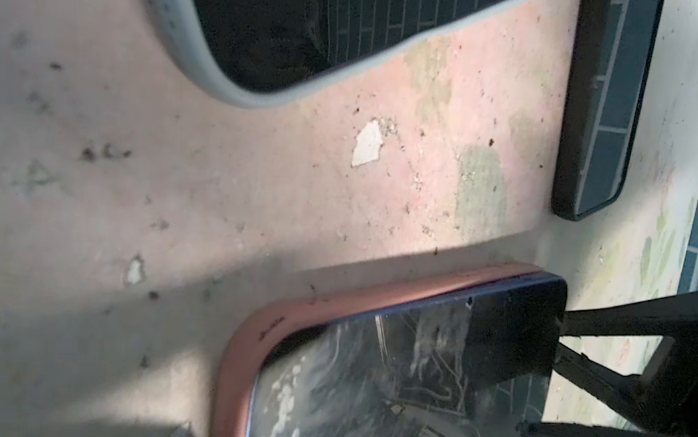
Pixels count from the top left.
point x=224, y=342 to the black-cased phone at x=626, y=4 straight line = 20.0 cm
point x=578, y=275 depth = 25.5 cm
distance from camera to the pink phone case at x=230, y=422 = 9.4 cm
nearer to lens (point x=624, y=106 / point x=224, y=342) = point x=224, y=342
sensor-to-black-cased phone at x=626, y=4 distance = 18.4 cm
